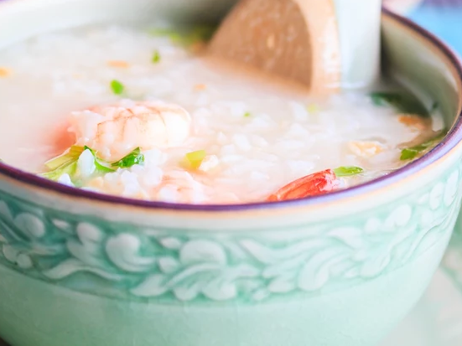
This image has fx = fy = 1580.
direct distance the bowl rim @ (106, 198)–the shrimp @ (130, 127):
1.6 inches
viewer distance to the bowl rim @ (106, 198):
12.5 inches
the shrimp @ (130, 127) depth estimate:
14.0 inches
